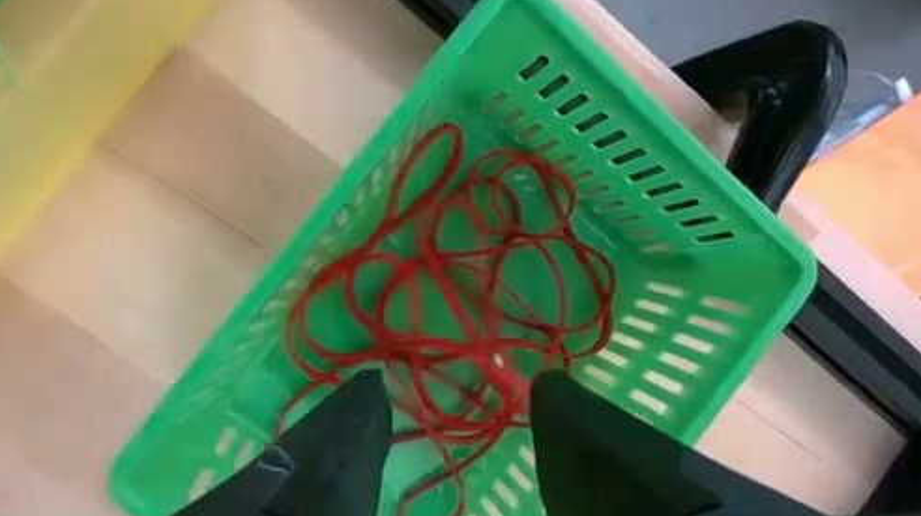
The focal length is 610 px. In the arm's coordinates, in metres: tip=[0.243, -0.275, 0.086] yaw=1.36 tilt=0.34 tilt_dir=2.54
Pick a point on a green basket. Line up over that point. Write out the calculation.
Green basket: pixel (657, 320)
Where the gripper would land: (409, 341)
Gap right in the picture ≈ 0.078 m
Gap up in the picture ≈ 0.007 m
Picture right, in the arm's axes = (cos(yaw), sin(yaw)) = (cos(1.36), sin(1.36)) = (0.209, 0.978)
Picture up, in the arm's axes = (-sin(yaw), cos(yaw)) = (-0.978, 0.209)
Move = gap right × picture right + gap up × picture up = 0.078 × (0.209, 0.978) + 0.007 × (-0.978, 0.209) = (0.009, 0.078) m
Target = tip + move = (0.243, -0.275) + (0.009, 0.078) = (0.252, -0.197) m
Distance to move = √(0.009² + 0.078²) = 0.079 m
Lined up before the move (within 0.02 m)? 0.079 ≥ 0.02, so no
